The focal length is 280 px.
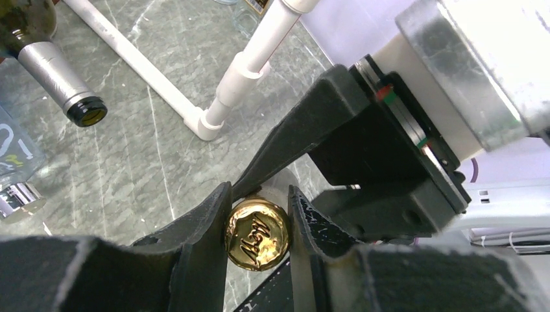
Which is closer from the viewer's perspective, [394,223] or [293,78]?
[394,223]

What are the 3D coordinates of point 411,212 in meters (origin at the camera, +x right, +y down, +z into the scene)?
(0.058, 0.023, 0.117)

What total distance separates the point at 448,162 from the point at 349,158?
0.049 m

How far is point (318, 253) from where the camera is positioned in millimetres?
65

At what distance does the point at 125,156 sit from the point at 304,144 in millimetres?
314

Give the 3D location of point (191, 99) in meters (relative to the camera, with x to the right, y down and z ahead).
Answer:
(-0.133, -0.093, 0.447)

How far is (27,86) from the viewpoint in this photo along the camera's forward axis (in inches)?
13.68

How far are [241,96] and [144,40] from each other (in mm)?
246

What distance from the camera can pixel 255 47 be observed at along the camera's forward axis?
0.263m

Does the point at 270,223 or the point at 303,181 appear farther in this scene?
the point at 303,181

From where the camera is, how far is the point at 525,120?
63 millimetres

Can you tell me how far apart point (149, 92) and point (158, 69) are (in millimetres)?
48

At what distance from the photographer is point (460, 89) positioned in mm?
69

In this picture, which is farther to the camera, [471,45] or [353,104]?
[353,104]

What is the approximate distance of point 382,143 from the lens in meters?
0.125

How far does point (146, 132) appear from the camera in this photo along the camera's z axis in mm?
395

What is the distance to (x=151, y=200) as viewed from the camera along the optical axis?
0.365m

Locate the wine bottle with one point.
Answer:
(257,234)
